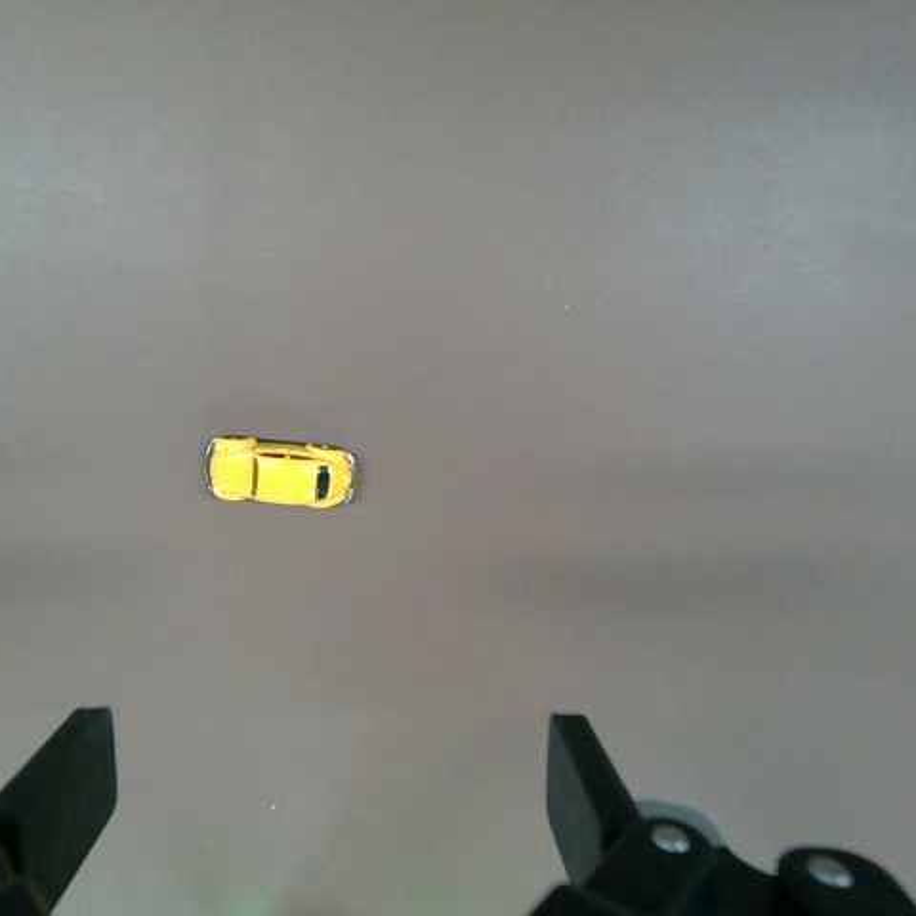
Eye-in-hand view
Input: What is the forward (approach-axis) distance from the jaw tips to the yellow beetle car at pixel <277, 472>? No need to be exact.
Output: About 37 centimeters
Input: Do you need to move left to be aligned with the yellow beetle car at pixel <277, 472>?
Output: Yes
